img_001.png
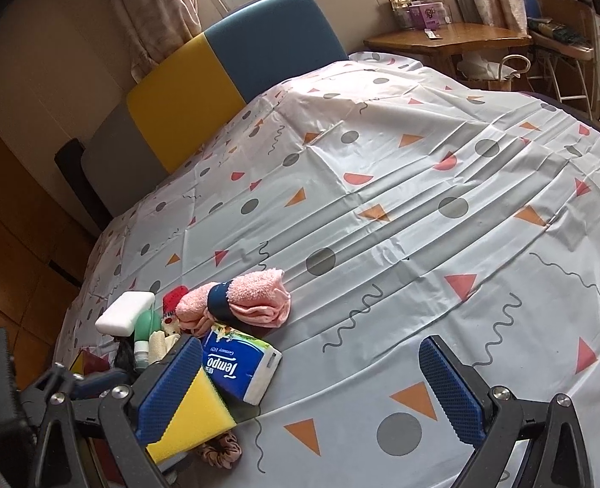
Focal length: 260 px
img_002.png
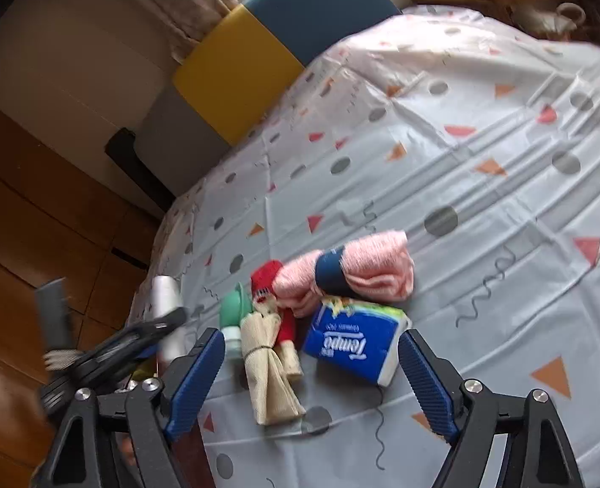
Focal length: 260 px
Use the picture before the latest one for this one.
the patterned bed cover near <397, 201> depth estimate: 25.2 cm
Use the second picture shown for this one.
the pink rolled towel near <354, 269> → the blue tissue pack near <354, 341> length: 5.2 cm
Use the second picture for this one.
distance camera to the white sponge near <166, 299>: 23.7 cm
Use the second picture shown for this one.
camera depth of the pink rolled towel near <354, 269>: 18.8 cm
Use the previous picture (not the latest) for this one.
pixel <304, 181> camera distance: 34.4 cm
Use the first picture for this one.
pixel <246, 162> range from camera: 47.3 cm
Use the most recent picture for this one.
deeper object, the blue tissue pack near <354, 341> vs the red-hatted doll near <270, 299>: the red-hatted doll
